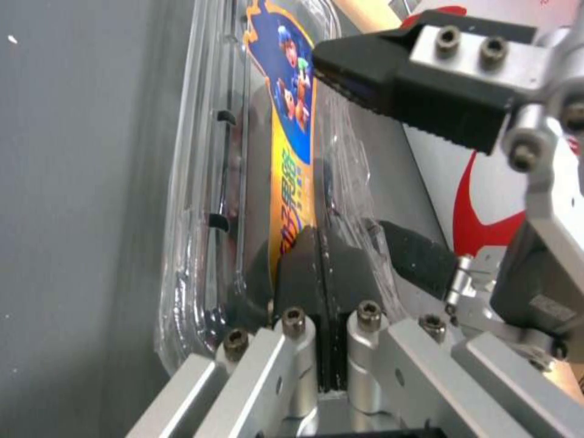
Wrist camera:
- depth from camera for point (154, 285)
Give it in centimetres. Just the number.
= 10.2
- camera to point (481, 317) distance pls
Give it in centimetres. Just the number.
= 14.5
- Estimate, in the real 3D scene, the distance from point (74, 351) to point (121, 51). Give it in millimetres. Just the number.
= 98
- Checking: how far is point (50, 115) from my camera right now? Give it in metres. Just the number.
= 0.100
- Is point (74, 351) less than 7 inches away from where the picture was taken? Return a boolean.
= True
